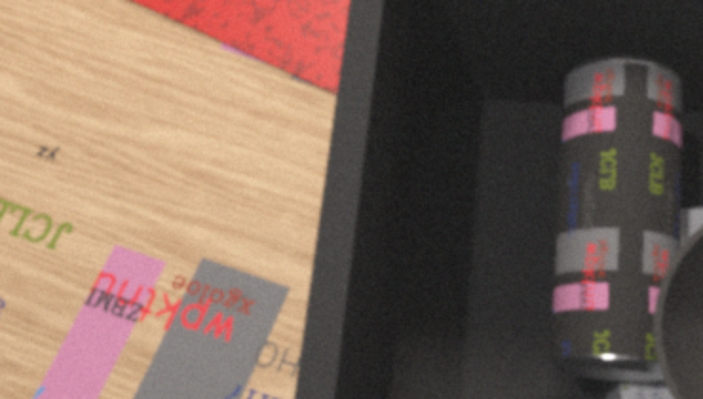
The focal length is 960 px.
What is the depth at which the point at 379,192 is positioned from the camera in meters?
0.384

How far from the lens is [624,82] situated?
393 millimetres

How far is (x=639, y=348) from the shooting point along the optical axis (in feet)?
1.196

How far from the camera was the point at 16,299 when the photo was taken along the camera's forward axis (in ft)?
1.712

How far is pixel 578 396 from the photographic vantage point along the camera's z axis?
46.0cm

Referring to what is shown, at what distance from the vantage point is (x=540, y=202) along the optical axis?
49.9cm
